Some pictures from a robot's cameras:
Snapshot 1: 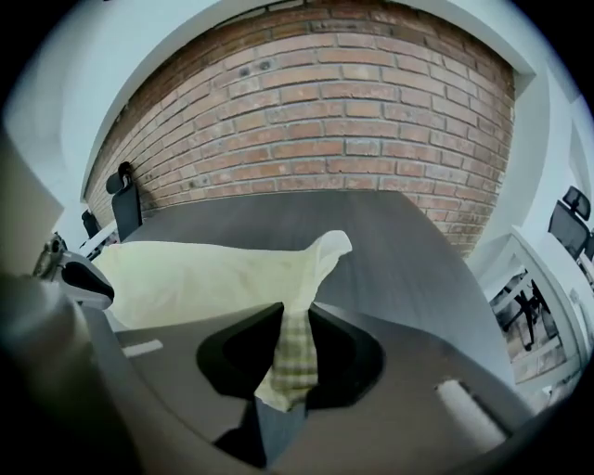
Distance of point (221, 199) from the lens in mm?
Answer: 548
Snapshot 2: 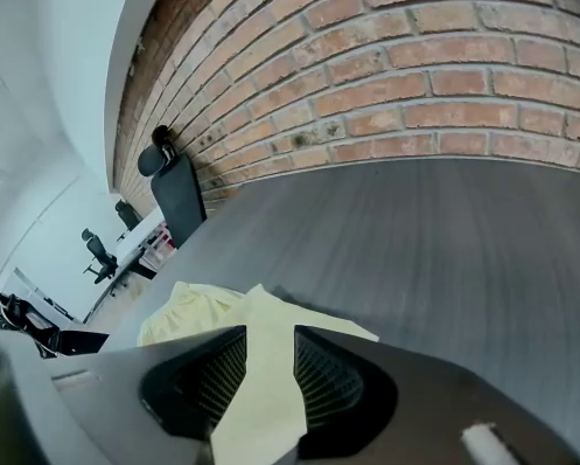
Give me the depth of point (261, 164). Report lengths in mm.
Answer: 553
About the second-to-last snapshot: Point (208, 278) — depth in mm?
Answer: 213
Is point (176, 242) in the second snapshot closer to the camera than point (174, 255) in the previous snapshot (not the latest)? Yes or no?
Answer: no
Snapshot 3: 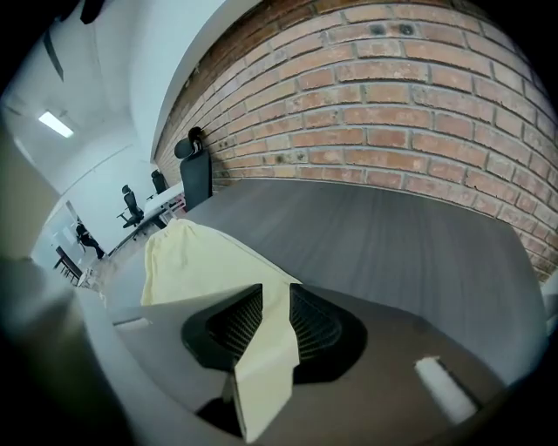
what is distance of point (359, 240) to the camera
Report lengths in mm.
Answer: 217
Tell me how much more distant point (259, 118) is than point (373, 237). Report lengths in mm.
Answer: 217
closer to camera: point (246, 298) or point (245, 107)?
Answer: point (246, 298)
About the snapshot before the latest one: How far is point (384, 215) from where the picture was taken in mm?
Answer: 256
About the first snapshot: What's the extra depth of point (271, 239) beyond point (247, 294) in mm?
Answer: 118
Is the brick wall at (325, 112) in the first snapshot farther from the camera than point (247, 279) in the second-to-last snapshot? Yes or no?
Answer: yes
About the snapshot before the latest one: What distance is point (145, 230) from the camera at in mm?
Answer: 985
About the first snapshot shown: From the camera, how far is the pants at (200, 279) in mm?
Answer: 212
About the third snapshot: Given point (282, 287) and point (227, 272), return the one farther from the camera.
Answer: point (227, 272)
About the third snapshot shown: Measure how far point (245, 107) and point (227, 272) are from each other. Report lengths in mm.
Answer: 592
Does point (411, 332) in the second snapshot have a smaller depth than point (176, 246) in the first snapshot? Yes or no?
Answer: yes
